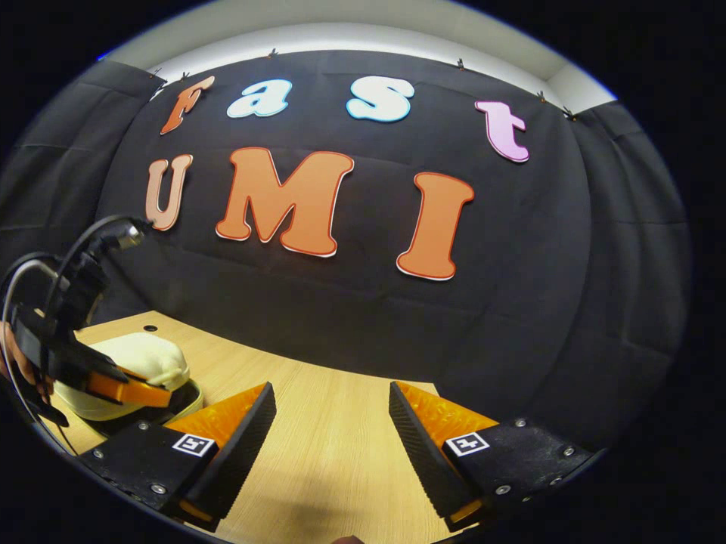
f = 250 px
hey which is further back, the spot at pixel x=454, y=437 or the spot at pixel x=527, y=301 The spot at pixel x=527, y=301.
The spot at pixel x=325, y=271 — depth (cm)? 60 centimetres.
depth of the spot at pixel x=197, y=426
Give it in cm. 7 centimetres.
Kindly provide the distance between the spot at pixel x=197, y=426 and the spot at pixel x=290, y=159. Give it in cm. 64 centimetres.
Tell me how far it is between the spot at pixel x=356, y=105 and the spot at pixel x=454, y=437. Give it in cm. 74 centimetres.
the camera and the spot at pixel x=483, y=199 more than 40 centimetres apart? Yes.
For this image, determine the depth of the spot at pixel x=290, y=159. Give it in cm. 55 centimetres.
